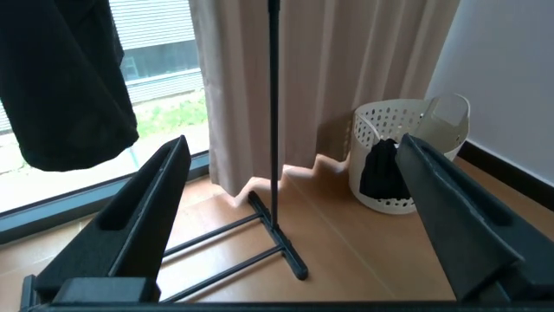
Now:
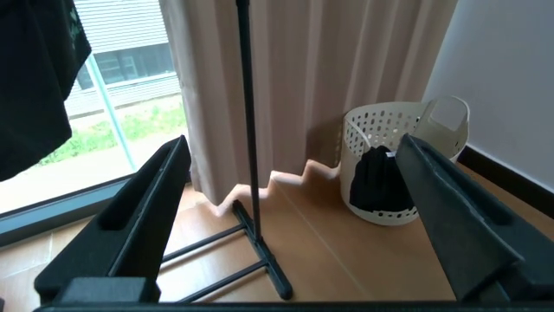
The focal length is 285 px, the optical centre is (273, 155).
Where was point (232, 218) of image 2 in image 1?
[248, 208]
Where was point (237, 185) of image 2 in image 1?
[252, 177]
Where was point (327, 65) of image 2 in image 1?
[338, 65]
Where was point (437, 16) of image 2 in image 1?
[439, 19]
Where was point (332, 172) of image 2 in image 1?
[340, 166]
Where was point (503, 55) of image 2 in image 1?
[501, 56]
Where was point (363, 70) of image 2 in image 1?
[371, 70]
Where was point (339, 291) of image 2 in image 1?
[351, 273]
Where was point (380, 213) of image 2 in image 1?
[387, 202]
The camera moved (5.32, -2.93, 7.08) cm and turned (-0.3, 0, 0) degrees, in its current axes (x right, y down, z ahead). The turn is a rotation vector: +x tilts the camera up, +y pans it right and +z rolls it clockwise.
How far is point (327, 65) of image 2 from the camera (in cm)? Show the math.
In image 1: (338, 65)
Lens distortion: small
With the camera's turn undone = (338, 65) rotated by (0.3, 0, 0) degrees = (338, 63)
Disparity in x = 338 - 327 = 11 px
Pixels from centre = 338 - 273 = 65 px
Depth = (focal length × move right - pixels from centre × move ahead) / disparity = (285 × 5.32 - 65 × 7.08) / 11 = (1516.2 - 460.2) / 11 = 1056 / 11 = 96.0 cm
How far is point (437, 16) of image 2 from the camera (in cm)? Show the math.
In image 1: (439, 19)
Lens distortion: small
With the camera's turn undone = (439, 19) rotated by (0.3, 0, 0) degrees = (439, 17)
Disparity in x = 439 - 437 = 2 px, too small to triangulate
Estimated depth ≈ 112.0 cm
